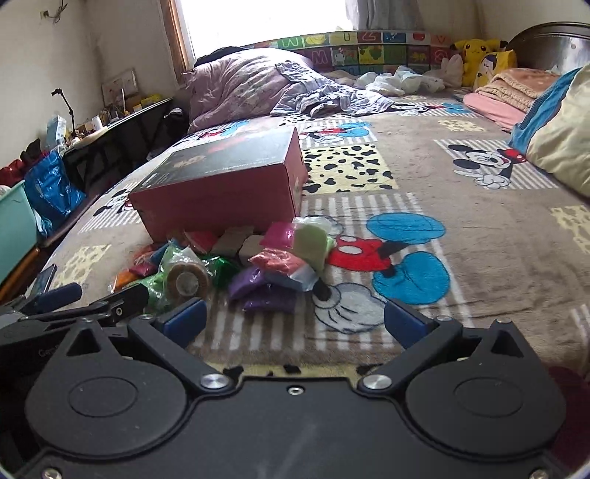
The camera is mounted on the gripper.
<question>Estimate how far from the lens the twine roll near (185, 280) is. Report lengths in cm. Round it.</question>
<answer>31</answer>
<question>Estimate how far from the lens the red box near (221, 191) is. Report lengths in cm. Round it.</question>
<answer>39</answer>
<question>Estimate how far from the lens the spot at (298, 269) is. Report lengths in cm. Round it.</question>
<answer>31</answer>
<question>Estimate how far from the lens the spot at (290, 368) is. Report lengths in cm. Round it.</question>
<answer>25</answer>
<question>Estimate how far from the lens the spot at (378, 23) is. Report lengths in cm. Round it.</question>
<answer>130</answer>
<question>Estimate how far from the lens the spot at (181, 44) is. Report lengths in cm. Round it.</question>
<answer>151</answer>
